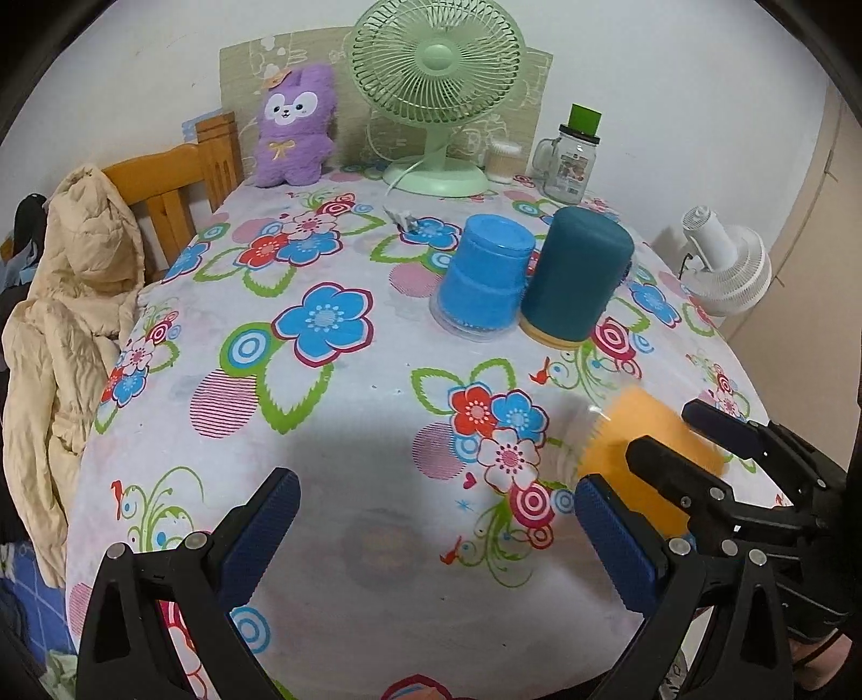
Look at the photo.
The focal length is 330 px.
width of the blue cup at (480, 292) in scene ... 59 mm
